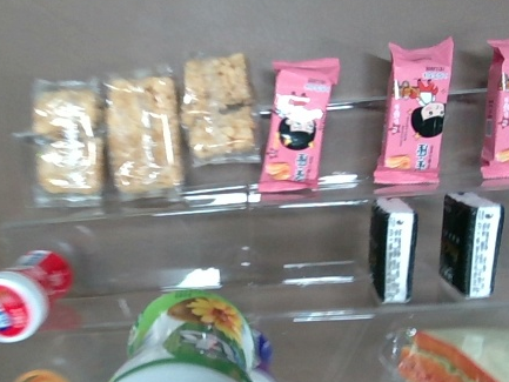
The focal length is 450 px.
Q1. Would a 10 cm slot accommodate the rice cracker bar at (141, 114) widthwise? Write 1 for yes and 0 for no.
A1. 1

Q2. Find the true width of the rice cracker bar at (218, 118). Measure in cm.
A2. 7

